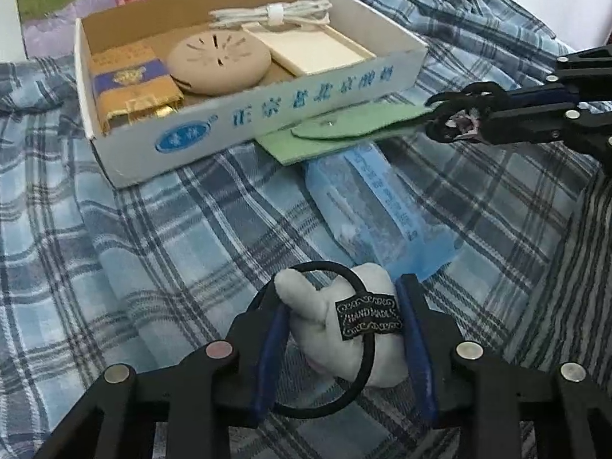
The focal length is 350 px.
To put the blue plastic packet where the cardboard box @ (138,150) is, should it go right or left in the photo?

Left.

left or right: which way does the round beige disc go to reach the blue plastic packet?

Right.

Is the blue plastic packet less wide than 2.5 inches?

Yes.

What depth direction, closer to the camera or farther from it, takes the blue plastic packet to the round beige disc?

Farther.

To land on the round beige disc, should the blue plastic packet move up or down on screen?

Up.

